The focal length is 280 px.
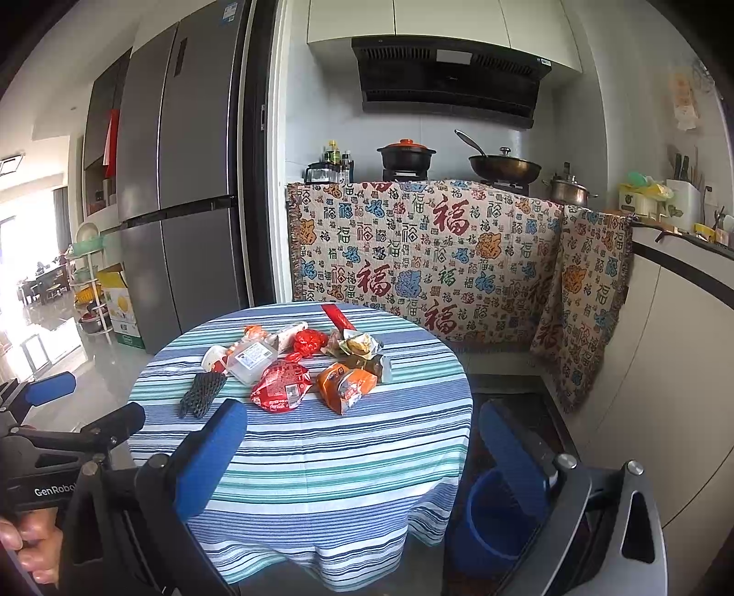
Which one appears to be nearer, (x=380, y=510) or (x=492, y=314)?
(x=380, y=510)

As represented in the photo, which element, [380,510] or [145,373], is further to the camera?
[145,373]

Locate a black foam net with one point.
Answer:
[202, 392]

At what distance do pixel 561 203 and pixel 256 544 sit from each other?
3.938 ft

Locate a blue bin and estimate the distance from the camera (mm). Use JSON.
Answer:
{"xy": [495, 518], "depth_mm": 548}

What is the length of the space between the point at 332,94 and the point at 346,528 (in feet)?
5.726

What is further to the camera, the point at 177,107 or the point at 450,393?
the point at 177,107

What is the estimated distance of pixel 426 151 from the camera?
1006 mm

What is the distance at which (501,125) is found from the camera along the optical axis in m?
1.121

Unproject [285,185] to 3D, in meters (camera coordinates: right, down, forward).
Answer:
(-0.262, -0.452, 0.879)

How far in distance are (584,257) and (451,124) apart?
1002 mm

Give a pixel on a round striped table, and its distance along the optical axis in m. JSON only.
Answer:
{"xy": [321, 459], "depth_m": 0.338}

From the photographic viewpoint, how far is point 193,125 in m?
0.769

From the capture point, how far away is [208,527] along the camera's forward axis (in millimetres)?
227

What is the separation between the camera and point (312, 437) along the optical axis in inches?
14.67

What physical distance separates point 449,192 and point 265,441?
2.713ft

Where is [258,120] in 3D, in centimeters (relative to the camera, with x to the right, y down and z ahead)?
(-34.7, -65.9, 73.8)

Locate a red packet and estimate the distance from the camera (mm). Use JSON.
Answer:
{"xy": [280, 385], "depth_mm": 424}

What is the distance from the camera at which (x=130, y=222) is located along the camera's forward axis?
99.8cm

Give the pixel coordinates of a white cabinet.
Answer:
[678,367]

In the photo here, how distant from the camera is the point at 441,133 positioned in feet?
4.003

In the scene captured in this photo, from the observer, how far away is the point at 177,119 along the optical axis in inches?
29.88

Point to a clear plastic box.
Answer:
[252,360]
